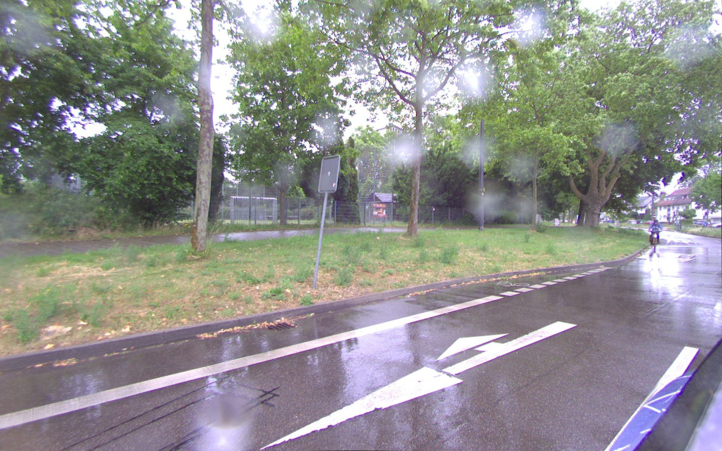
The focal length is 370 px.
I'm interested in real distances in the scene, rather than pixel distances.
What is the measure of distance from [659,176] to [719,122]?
292 inches

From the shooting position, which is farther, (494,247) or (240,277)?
(494,247)

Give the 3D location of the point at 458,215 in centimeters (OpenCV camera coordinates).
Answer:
(867, -47, 3167)

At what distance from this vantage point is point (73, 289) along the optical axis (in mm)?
5651

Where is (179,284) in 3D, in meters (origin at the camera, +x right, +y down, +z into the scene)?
(-3.01, 1.03, 6.36)

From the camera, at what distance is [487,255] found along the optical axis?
12169 millimetres

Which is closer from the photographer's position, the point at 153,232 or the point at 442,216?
the point at 153,232

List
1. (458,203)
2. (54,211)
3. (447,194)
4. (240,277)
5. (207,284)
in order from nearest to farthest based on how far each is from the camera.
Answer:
(207,284), (240,277), (54,211), (447,194), (458,203)

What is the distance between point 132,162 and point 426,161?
20.5 m

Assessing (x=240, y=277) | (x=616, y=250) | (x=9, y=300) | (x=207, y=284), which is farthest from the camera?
(x=616, y=250)

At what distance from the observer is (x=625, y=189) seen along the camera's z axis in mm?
38080

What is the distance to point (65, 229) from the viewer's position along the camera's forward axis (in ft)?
39.3

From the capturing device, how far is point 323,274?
7914mm

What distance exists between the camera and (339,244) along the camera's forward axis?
11.6 meters

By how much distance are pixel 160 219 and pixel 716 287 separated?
1772 cm

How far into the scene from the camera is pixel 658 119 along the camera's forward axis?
25.6m

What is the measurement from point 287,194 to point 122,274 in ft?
51.2

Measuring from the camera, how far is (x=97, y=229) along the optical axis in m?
12.7

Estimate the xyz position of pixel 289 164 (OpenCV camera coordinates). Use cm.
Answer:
(-316, -258, 1760)

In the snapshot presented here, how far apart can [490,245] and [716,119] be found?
2494cm

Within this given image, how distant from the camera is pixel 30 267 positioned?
22.2ft

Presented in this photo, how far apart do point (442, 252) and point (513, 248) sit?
489 centimetres

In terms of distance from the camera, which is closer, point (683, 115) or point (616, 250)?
point (616, 250)
